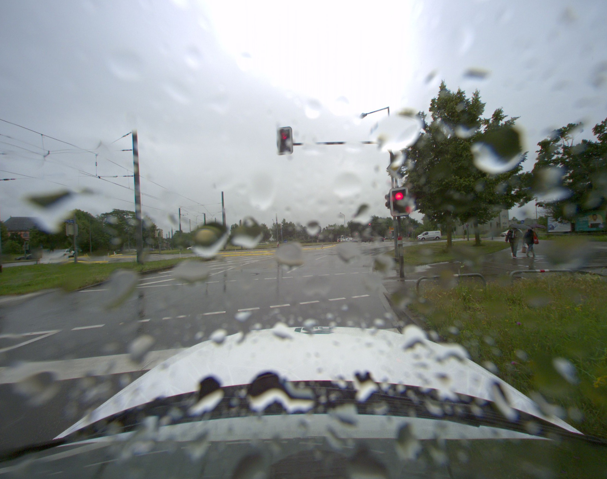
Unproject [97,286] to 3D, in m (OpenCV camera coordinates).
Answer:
(-7.30, 1.65, 8.62)

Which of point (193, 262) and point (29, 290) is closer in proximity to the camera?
point (29, 290)

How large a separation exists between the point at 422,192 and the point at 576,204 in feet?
104

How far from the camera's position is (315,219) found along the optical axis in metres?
45.8

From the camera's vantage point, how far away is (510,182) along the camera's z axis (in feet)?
65.4

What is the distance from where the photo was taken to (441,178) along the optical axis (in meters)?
14.4

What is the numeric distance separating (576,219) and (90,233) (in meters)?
105

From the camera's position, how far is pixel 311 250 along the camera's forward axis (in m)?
25.6

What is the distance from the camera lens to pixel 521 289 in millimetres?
4638

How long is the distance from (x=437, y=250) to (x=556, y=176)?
32486mm

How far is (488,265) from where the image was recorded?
937 centimetres

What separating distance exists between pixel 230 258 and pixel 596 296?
1832 cm

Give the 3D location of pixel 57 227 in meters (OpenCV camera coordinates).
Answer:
(-54.71, -2.67, 54.29)

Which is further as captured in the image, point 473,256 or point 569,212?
point 569,212

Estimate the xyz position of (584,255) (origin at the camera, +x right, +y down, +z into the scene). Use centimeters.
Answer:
(1339, 75, 1080)

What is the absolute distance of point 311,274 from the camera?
31.5 ft

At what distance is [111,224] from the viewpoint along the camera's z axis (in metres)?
73.0

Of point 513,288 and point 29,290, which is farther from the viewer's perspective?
point 29,290

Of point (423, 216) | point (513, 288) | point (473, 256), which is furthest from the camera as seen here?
point (423, 216)

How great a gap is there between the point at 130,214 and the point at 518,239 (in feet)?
305

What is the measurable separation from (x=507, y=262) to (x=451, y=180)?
5632 millimetres

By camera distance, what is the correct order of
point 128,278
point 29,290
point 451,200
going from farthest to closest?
1. point 451,200
2. point 128,278
3. point 29,290

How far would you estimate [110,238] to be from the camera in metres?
66.3
